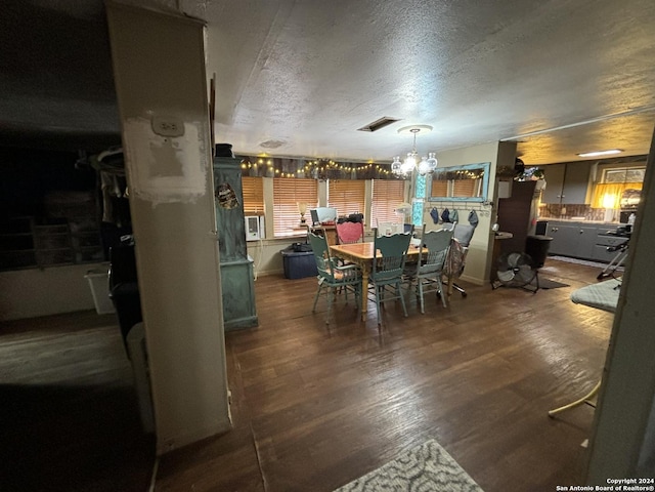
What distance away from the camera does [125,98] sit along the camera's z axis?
1.13m

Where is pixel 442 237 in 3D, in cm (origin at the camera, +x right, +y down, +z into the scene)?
(135, -10, 312)

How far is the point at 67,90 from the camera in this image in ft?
5.99

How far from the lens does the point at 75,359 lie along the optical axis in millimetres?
2354

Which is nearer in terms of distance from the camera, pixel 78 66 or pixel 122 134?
pixel 122 134

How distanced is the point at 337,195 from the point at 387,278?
2783 mm

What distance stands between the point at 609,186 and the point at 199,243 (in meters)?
7.91

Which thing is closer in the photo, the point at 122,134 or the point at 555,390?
the point at 122,134

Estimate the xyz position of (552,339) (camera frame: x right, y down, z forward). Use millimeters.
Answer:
(2188, 912, 2590)

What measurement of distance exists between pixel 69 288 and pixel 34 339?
0.78 meters

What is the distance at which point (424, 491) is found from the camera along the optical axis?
4.08 feet

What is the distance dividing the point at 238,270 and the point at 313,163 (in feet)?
9.26

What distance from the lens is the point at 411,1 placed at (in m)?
1.10

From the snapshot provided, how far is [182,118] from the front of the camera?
122 cm

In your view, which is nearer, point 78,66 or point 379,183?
point 78,66

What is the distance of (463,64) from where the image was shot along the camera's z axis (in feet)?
5.27

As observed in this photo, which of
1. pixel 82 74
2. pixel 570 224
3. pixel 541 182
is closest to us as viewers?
pixel 82 74

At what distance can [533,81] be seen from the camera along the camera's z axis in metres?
1.85

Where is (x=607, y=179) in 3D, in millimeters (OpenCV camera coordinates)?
(5861, -1382, 5566)

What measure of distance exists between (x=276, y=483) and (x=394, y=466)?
595mm

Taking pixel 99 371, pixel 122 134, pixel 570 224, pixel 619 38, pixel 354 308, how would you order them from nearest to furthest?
pixel 122 134, pixel 619 38, pixel 99 371, pixel 354 308, pixel 570 224

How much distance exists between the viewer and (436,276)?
3.37 m

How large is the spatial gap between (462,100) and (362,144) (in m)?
1.79
